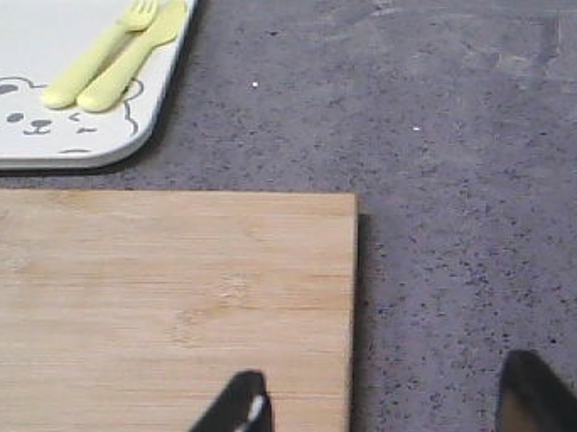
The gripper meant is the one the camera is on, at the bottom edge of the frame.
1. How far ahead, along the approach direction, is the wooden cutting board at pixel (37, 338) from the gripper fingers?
The wooden cutting board at pixel (37, 338) is 20.2 centimeters ahead.
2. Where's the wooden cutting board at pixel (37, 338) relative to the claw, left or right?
It's left for the wooden cutting board at pixel (37, 338).
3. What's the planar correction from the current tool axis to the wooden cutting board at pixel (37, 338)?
The in-plane displacement from the gripper axis to the wooden cutting board at pixel (37, 338) amounts to 14.3 centimeters to the left and 10.4 centimeters down.
